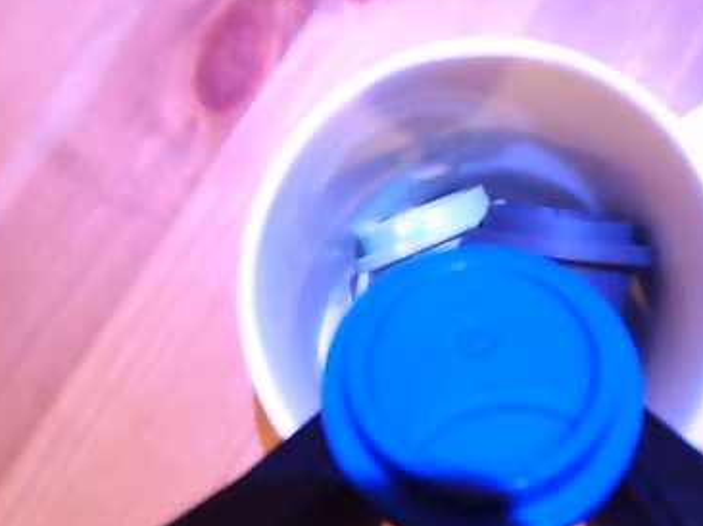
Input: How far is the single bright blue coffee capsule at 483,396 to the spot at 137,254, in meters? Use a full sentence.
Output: The straight-line distance between the single bright blue coffee capsule at 483,396 and the spot at 137,254 is 0.160 m.
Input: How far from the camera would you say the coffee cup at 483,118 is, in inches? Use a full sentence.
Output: The z-distance from the camera to the coffee cup at 483,118 is 6.8 in.
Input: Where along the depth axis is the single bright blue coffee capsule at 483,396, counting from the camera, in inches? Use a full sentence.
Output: The range from the camera to the single bright blue coffee capsule at 483,396 is 3.2 in.
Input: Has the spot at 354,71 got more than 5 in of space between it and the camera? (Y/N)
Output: Y
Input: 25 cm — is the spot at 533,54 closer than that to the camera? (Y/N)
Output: Y
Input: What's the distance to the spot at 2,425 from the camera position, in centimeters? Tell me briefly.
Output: The spot at 2,425 sits 22.3 cm from the camera.
